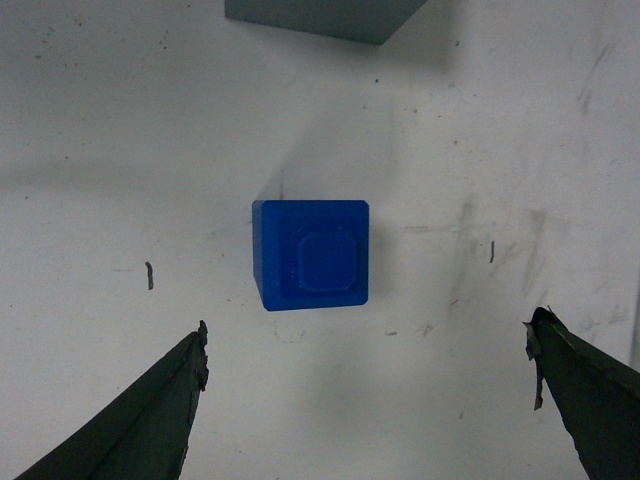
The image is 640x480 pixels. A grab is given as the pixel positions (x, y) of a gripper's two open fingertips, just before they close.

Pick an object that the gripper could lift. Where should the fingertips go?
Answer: [[233, 252], [373, 248]]

